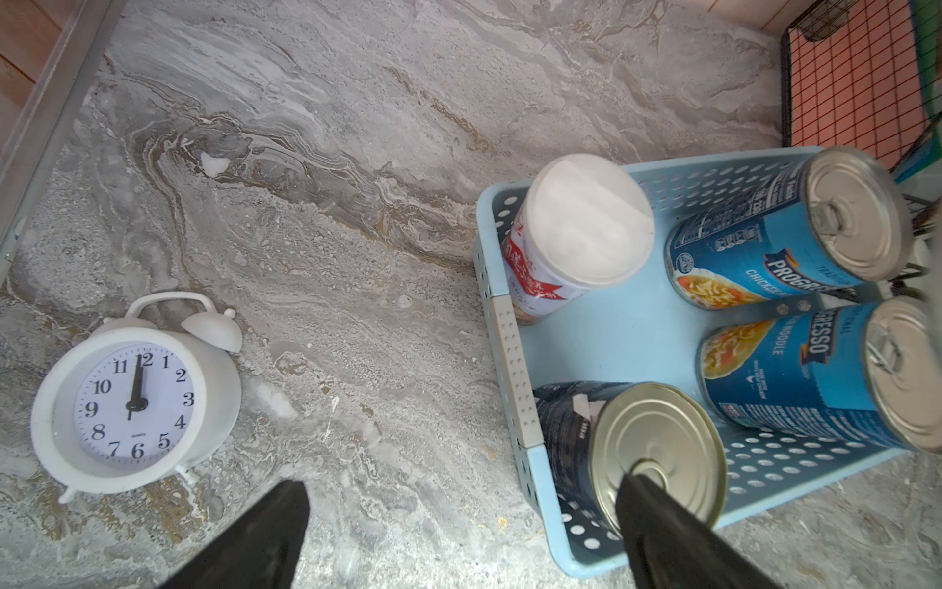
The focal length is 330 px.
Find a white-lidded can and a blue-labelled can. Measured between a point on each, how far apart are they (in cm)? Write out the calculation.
White-lidded can: at (580, 236), depth ≈ 15.7 cm
Blue-labelled can: at (816, 231), depth ≈ 19.6 cm
Gap across the image ≈ 15.5 cm
Depth gap = 19.6 − 15.7 = 3.9 cm
Distance = √(gap across the image² + depth gap²) = √(15.5² + 3.9²) = 16.0 cm
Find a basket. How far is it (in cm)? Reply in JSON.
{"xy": [626, 334], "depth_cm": 28.4}
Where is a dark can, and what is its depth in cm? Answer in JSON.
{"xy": [616, 428], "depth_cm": 15.8}
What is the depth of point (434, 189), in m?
0.281
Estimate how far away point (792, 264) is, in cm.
21.5
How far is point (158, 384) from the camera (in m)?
0.197
